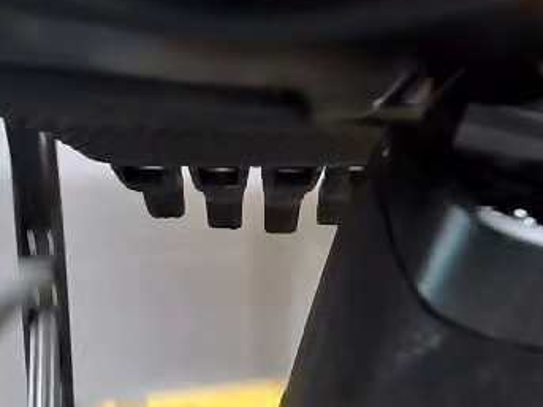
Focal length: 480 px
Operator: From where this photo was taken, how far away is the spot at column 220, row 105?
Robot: 65 mm
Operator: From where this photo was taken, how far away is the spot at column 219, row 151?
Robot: 83 mm
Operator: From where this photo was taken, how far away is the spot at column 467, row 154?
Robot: 65 mm
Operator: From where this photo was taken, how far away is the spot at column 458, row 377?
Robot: 67 mm
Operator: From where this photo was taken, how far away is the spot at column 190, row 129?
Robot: 73 mm
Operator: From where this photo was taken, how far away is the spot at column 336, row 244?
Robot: 79 mm
